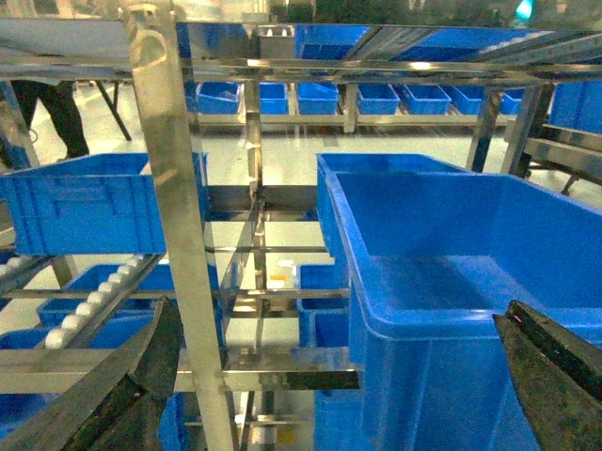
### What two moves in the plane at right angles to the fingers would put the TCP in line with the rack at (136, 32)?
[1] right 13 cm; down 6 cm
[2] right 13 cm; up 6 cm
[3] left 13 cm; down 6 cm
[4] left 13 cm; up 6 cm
4

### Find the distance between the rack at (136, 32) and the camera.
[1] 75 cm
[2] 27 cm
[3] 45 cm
2

